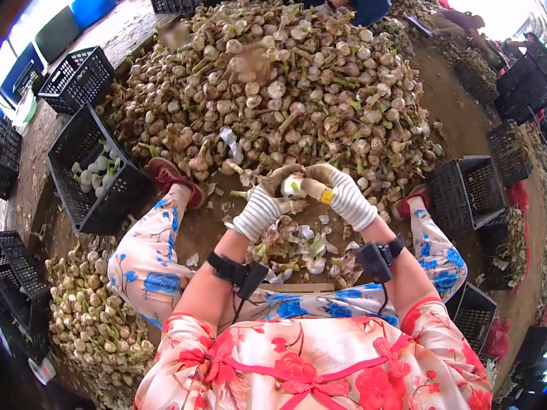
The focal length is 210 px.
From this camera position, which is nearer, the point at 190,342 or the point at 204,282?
the point at 190,342

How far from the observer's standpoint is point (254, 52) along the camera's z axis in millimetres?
555

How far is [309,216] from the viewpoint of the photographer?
0.72m

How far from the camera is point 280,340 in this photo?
212mm

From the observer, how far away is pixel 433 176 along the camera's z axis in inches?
25.72

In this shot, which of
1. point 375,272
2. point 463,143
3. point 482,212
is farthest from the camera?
point 463,143

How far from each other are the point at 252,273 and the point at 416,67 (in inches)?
54.47

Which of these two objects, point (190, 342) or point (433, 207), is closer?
point (190, 342)

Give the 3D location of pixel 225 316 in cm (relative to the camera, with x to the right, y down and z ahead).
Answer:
(-8.9, 20.2, 33.9)

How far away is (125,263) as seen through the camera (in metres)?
0.29

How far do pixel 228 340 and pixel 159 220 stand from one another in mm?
343

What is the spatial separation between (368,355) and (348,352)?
2.4cm

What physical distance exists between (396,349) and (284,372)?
13.1cm

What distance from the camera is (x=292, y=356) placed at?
193 millimetres

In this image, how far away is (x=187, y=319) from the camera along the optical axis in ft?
0.85

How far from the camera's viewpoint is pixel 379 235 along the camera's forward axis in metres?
0.31

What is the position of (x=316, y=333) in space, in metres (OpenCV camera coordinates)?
(0.050, 0.159, 0.221)

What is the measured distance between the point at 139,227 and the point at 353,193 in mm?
432

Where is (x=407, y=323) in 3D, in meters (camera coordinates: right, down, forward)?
(0.207, 0.192, 0.243)

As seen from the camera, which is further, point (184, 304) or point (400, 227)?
point (400, 227)

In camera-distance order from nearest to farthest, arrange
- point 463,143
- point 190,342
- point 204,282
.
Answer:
point 190,342
point 204,282
point 463,143

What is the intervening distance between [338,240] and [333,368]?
0.56m

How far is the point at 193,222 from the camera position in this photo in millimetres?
678
